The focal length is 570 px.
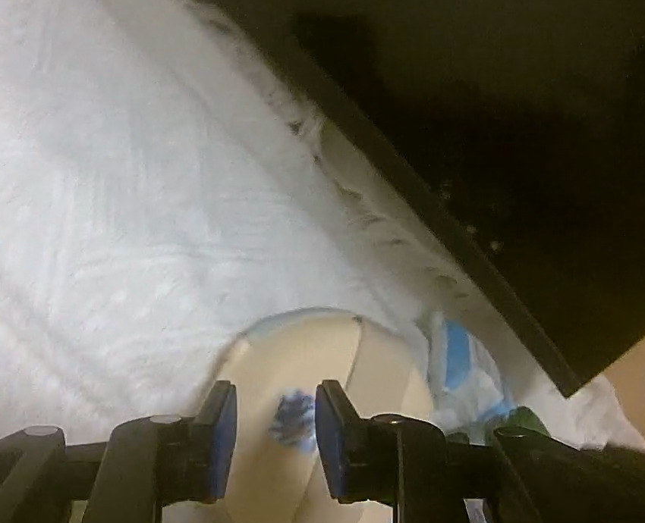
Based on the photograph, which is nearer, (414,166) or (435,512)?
(435,512)

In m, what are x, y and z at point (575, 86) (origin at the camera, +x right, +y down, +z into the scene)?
(0.169, -0.114, 0.336)

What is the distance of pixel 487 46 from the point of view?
332 millimetres

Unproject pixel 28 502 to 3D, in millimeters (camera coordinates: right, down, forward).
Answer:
(-41, 34, 67)

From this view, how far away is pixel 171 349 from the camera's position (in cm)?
20.3

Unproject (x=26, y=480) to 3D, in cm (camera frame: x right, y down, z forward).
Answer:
(-4.3, 3.3, 7.1)

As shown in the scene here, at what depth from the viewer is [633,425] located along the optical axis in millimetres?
604

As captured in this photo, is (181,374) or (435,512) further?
(181,374)

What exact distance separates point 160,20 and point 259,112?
0.275 feet

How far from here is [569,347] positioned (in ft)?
1.366

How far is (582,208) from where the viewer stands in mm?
374

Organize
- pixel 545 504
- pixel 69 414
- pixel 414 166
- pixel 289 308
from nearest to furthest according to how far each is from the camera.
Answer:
pixel 545 504, pixel 69 414, pixel 289 308, pixel 414 166

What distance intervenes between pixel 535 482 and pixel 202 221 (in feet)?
0.644

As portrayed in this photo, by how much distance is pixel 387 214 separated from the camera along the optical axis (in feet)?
1.390

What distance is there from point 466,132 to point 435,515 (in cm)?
32.1

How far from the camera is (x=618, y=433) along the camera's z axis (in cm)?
56.9

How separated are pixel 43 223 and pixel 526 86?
299 millimetres

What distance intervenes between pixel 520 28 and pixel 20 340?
0.325 m

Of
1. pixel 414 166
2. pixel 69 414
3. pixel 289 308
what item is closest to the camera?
pixel 69 414

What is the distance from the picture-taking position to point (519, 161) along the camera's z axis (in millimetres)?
364

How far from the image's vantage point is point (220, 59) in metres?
0.336

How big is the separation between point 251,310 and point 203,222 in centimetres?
4.4

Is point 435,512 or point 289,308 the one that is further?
point 289,308
